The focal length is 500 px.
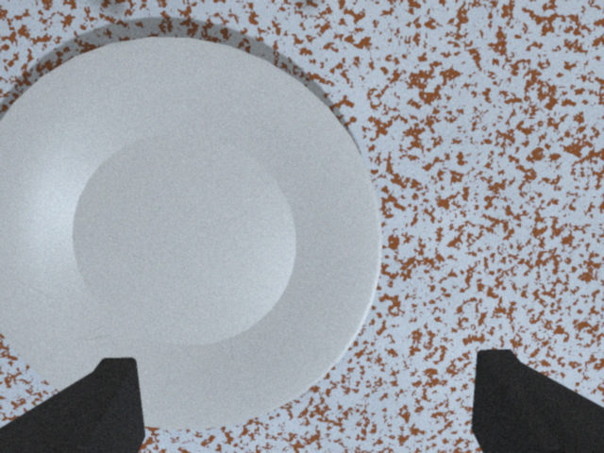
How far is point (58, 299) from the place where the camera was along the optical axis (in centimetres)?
29.6

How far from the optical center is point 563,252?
12.41 inches

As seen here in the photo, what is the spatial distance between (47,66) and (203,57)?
8.9 cm

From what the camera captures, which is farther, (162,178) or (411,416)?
(411,416)

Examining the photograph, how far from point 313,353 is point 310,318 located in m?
0.02

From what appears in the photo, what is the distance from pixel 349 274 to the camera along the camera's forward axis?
0.29 metres

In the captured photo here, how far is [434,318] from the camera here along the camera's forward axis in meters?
0.32

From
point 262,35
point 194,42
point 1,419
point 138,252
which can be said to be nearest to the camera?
point 194,42

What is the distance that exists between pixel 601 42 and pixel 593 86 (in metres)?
0.02

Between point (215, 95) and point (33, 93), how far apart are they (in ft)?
0.30

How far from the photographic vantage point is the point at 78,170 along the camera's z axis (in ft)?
0.92

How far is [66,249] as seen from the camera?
29.4 centimetres

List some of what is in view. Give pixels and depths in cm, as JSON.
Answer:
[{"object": "plate", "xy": [184, 228], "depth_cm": 29.5}]

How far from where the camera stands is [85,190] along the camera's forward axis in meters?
0.29

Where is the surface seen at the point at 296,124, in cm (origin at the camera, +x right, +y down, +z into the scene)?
(-0.3, -5.6, 27.2)

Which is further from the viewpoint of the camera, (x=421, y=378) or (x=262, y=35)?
(x=421, y=378)

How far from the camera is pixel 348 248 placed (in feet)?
0.96

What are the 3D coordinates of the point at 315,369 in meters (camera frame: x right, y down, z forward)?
(0.008, 0.087, 0.305)
